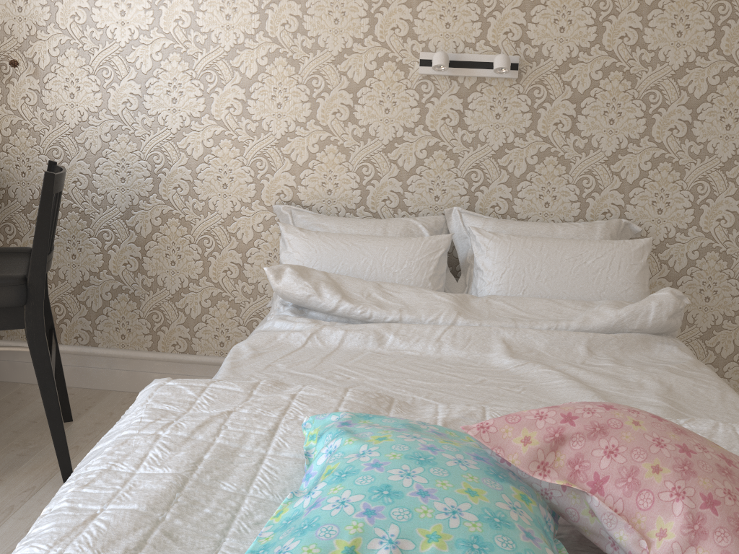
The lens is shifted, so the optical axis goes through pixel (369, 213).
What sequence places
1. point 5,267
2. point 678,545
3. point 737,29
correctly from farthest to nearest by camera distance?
1. point 737,29
2. point 5,267
3. point 678,545

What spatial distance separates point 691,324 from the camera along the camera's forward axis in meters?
2.17

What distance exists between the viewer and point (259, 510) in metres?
0.83

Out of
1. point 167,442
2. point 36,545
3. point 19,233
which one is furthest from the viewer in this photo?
point 19,233

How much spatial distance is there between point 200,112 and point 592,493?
1847mm

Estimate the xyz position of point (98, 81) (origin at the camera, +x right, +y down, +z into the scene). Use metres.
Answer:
(-0.95, -0.46, 2.23)

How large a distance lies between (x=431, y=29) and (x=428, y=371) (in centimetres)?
119

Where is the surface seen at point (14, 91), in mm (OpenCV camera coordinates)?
(-1260, -429, 2258)

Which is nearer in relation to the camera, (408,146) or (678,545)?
(678,545)

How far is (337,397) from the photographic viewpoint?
1.08 m

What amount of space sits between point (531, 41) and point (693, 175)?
2.29 feet

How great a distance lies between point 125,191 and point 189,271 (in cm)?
36

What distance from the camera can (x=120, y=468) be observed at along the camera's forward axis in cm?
88

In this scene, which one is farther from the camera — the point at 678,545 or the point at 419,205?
the point at 419,205

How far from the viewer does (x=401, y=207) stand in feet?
7.21

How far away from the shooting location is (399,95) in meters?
2.15

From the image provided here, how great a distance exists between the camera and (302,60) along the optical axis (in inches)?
85.1

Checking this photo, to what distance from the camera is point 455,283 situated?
203 cm

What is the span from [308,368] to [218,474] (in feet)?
1.69

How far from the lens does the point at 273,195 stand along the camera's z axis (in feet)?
7.31

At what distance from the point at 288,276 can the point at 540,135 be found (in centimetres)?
100

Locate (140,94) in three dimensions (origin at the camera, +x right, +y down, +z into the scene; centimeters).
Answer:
(-80, -41, 222)

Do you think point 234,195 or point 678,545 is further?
point 234,195
